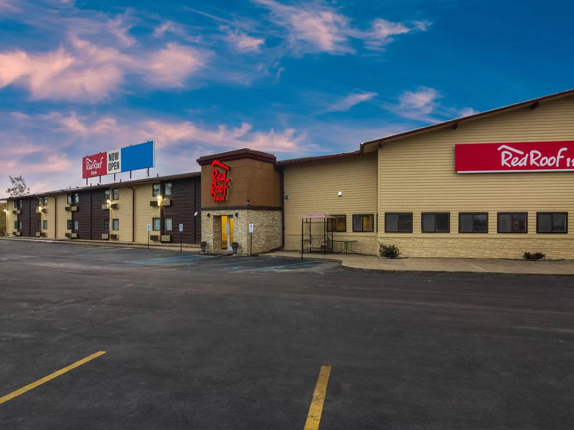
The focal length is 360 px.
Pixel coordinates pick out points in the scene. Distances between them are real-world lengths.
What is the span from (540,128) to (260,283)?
56.9 feet

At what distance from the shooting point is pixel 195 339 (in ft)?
21.3

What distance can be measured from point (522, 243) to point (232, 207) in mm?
17519

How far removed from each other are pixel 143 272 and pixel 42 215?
44.4m

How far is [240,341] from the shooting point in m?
6.39

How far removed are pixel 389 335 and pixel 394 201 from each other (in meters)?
15.0

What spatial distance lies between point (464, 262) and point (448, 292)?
25.9 ft

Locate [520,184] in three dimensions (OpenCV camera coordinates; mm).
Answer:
(12455, -1601, 19385)

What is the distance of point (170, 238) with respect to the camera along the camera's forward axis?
3366 centimetres

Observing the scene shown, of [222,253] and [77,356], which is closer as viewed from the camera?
[77,356]

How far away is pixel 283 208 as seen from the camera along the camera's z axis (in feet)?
89.9

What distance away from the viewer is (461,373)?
5.00 metres

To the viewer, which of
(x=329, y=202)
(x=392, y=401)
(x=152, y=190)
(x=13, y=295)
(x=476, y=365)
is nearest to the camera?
(x=392, y=401)

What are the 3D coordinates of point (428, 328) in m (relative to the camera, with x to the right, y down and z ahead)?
(2.78, 2.25, 7.15)

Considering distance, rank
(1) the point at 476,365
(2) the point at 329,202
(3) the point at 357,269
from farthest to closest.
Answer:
1. (2) the point at 329,202
2. (3) the point at 357,269
3. (1) the point at 476,365

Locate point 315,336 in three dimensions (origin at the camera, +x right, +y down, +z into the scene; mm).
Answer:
(536, 2251, 6712)

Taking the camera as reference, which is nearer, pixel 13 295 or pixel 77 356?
pixel 77 356

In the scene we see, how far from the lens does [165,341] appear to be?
6.40 metres

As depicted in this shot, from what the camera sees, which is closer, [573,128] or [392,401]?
[392,401]

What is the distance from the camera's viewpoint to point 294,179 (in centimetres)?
2692

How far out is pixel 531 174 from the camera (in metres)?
19.3

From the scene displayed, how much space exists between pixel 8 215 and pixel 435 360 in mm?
70294

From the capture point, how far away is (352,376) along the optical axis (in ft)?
16.2
